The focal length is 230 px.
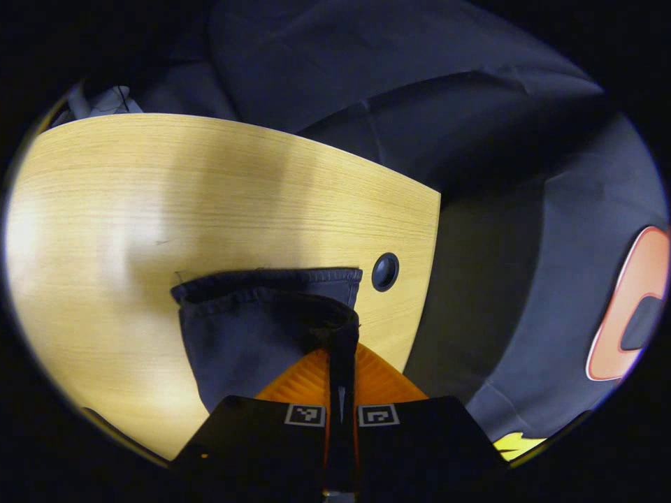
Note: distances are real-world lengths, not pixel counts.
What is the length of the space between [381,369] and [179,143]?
0.211 m

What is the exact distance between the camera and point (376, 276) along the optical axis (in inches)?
11.04

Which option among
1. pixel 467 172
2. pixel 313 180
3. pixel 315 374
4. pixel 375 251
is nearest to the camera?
pixel 315 374

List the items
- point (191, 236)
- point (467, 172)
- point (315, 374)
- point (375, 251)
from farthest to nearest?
point (467, 172), point (375, 251), point (191, 236), point (315, 374)

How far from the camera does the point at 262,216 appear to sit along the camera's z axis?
6.78 inches

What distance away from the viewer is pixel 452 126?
0.339 meters

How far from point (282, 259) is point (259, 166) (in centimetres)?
9.1

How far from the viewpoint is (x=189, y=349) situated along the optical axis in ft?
0.452

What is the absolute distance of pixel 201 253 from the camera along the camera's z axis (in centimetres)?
14.5

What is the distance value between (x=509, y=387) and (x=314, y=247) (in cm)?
36.7

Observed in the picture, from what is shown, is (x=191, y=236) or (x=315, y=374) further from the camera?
(x=191, y=236)

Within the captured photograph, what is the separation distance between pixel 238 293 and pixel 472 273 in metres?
0.318

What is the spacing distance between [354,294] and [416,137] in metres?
0.407

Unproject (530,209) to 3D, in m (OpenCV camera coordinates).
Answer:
(0.263, -0.068, 0.212)

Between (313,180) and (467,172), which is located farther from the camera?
(467,172)

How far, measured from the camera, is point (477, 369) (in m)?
0.245

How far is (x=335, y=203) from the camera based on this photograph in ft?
0.715

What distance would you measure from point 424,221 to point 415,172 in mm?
206

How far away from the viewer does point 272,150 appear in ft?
0.539

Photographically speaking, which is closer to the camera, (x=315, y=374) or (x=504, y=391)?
(x=315, y=374)

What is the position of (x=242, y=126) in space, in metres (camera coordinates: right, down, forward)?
(-0.076, -0.114, 0.142)

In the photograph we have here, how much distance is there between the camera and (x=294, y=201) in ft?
0.618

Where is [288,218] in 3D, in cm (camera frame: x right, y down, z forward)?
(-4.1, -3.2, 18.8)
